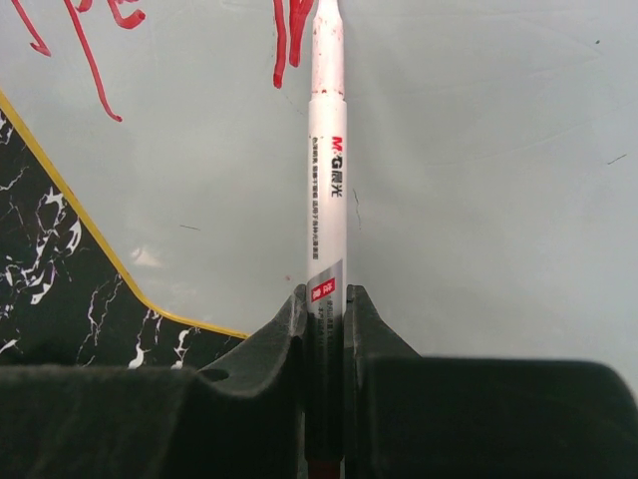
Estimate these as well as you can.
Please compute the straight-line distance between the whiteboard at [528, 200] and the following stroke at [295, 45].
The Euclidean distance from the whiteboard at [528, 200] to the following stroke at [295, 45] measures 0.090m.
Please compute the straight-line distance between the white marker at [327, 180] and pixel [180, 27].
The Euclidean distance from the white marker at [327, 180] to pixel [180, 27] measures 0.074m.
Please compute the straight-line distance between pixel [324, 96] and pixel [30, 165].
The Euclidean distance from pixel [324, 96] to pixel [30, 165] measures 0.371m.
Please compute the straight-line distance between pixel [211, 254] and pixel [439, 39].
The Euclidean distance from pixel [211, 254] to pixel [439, 39] measures 0.159m.
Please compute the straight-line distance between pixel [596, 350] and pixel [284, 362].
The Euclidean distance from pixel [596, 350] to pixel [284, 362] measures 0.173m.
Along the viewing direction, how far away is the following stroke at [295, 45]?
The distance from the camera to the following stroke at [295, 45] is 0.129m.
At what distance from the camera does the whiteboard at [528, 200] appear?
From the viewpoint of this photo, the whiteboard at [528, 200] is 0.141m away.
